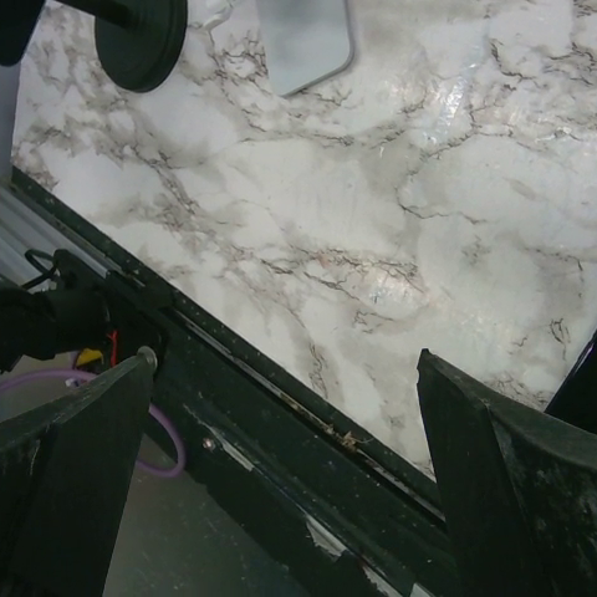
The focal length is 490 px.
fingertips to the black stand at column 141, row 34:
37.3 cm
